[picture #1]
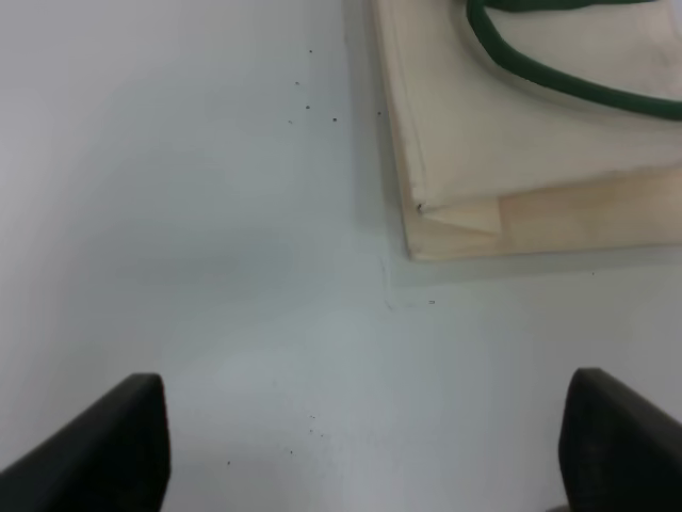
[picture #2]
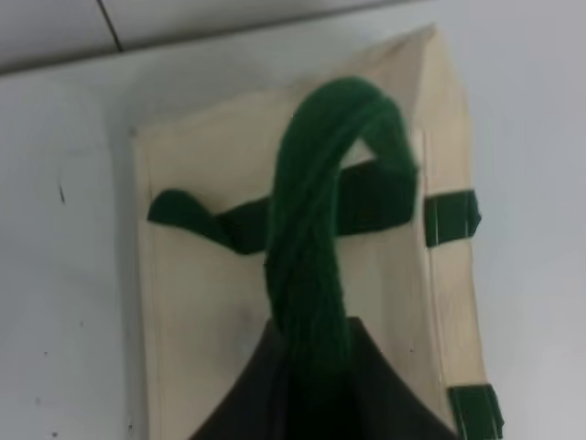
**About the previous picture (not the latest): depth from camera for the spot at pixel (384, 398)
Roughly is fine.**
Close to 36 cm.

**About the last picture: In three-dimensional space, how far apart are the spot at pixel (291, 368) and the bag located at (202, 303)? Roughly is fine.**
Somewhere around 31 cm.

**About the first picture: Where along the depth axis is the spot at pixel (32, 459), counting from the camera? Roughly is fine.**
Roughly 9 cm.

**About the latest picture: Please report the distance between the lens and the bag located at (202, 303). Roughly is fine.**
It's roughly 40 cm from the lens.

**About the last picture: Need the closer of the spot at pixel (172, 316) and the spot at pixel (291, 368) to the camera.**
I'd say the spot at pixel (291, 368).

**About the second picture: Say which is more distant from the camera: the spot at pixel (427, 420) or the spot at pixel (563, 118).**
Farther: the spot at pixel (563, 118)

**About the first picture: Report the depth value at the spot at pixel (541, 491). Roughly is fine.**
The depth is 34 cm.

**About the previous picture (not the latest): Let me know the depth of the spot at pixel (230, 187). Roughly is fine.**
Estimated at 43 cm.

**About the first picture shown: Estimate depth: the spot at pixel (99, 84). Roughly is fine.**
I'd estimate 48 cm.

